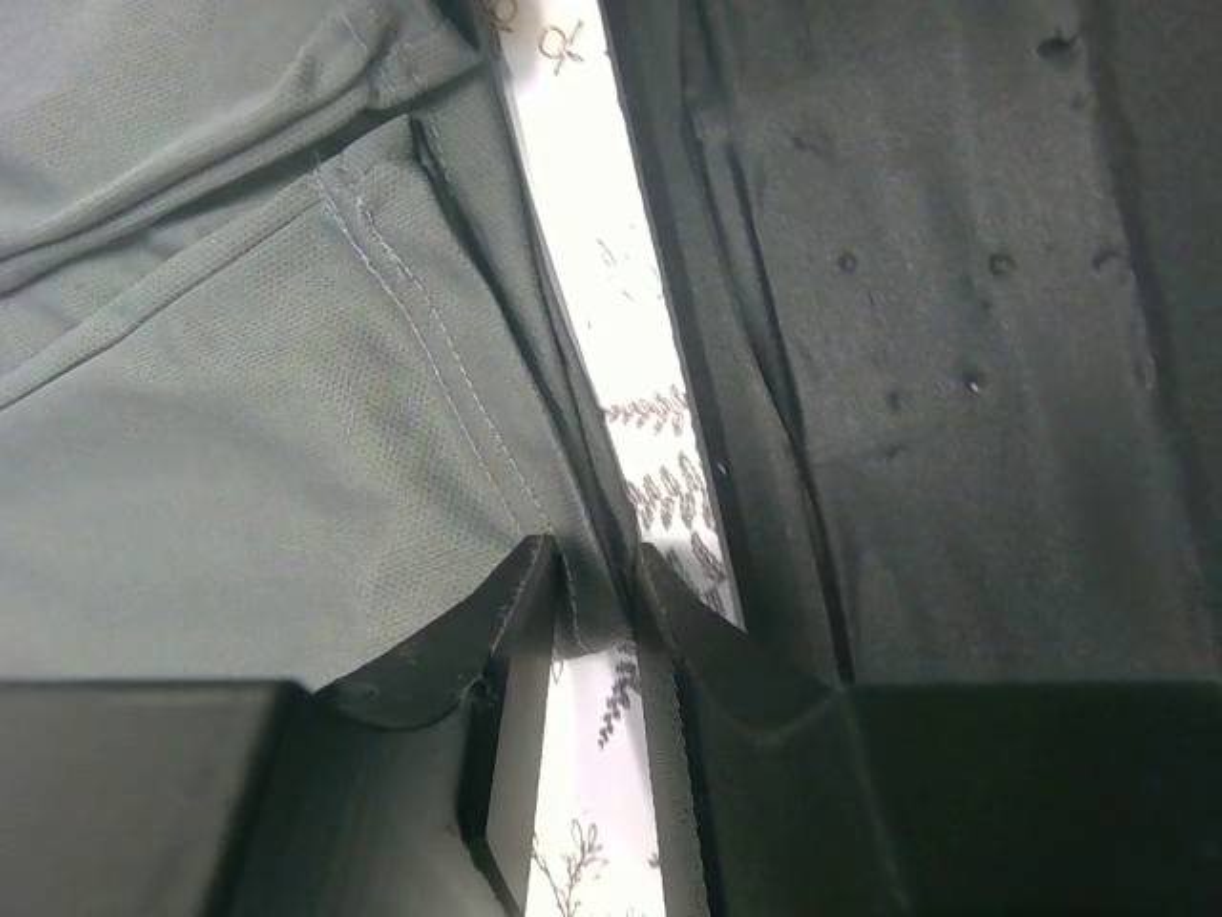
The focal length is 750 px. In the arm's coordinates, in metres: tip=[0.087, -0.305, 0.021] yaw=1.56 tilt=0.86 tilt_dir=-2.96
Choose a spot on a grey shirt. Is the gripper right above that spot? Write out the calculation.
Grey shirt: at (251, 423)
Where the gripper would land: (591, 554)
Error right in the image ≈ -0.080 m
Error up in the image ≈ 0.027 m
Image right, in the arm's axes = (cos(yaw), sin(yaw)) = (cos(1.56), sin(1.56)) = (0.011, 1.000)
Image up, in the arm's axes = (-sin(yaw), cos(yaw)) = (-1.000, 0.011)
Move = error right × image right + error up × image up = -0.080 × (0.011, 1.000) + 0.027 × (-1.000, 0.011) = (-0.028, -0.080) m
New position = tip + move = (0.087, -0.305) + (-0.028, -0.080) = (0.059, -0.385) m
Length of the move = √((-0.028)² + (-0.080)²) = 0.085 m
Lined up (within 0.02 m)? 0.085 ≥ 0.02, so no
